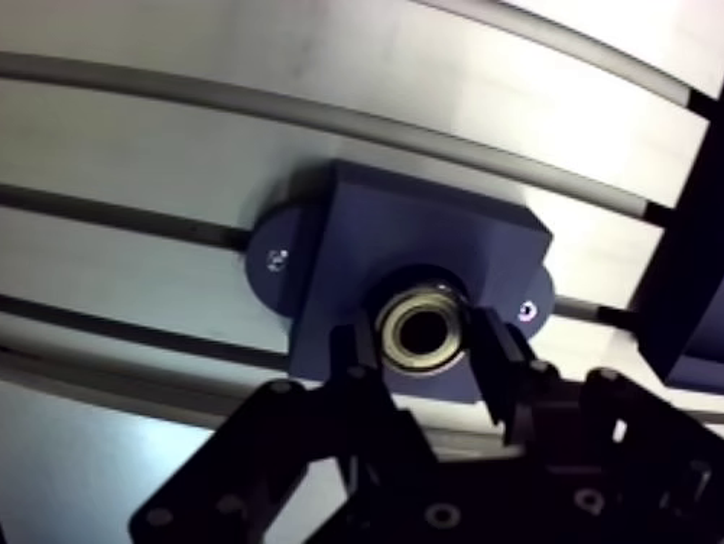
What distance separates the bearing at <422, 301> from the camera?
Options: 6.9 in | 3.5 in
6.9 in
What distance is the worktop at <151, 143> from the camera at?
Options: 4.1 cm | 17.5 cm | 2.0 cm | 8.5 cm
17.5 cm
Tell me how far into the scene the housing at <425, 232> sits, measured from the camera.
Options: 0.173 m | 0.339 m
0.173 m
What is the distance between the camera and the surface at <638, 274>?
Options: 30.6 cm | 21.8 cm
21.8 cm
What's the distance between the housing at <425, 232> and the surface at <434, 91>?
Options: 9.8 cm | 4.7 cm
4.7 cm
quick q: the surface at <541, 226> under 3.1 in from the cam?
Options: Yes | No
No
